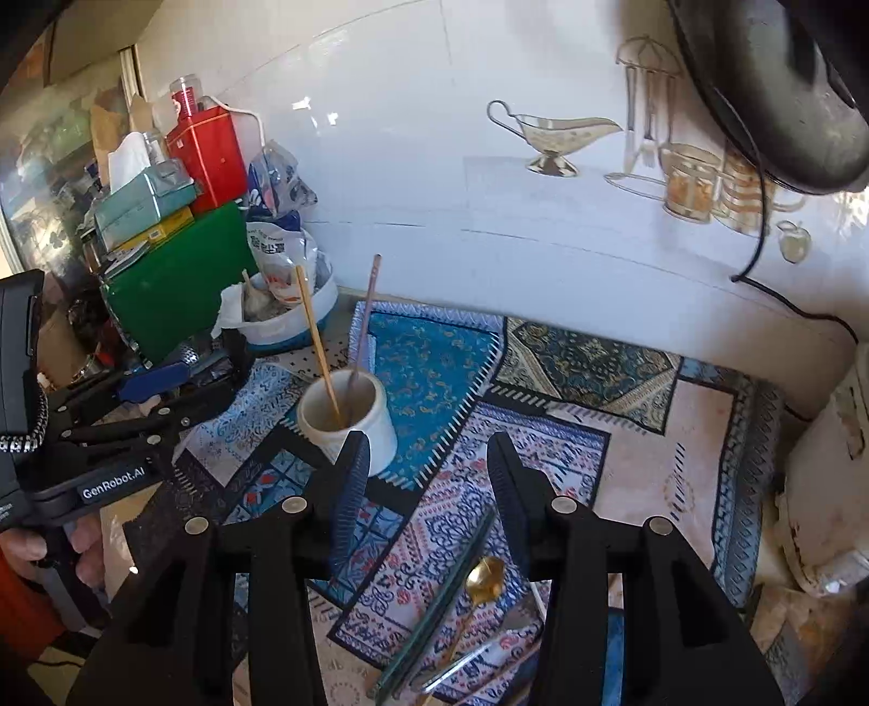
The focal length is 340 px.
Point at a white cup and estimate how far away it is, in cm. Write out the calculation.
Location: (369, 415)
Edge pixels: (323, 451), (385, 389)
Size in pixels = √((385 − 323)² + (451 − 389)²) = 88 px
Physical size ≈ 8.6 cm
Depth = focal length × physical size ÷ size in pixels = 340 × 8.6 ÷ 88 = 33.2 cm
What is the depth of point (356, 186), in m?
0.412
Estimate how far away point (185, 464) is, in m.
0.391
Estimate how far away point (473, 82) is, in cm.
24.8
